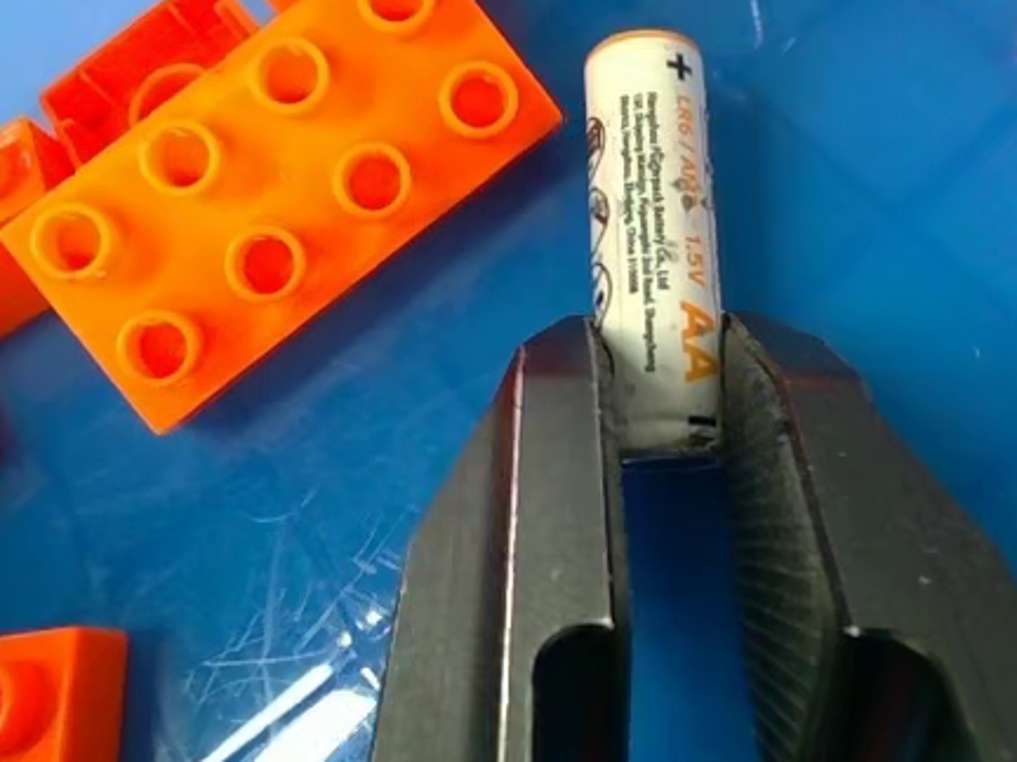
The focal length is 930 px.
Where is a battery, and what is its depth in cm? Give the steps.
Location: (655, 245)
Opposite edges: (592, 245), (716, 237)
Span in the image = sqrt((716 - 592)^2 + (245 - 237)^2) = 124 px
Physical span ≈ 1.3 cm
Distance = focal length * physical span / span in the image = 930 * 1.3 / 124 = 9.8 cm
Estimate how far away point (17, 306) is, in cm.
12.3
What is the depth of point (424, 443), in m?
0.109
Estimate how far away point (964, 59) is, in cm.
11.3
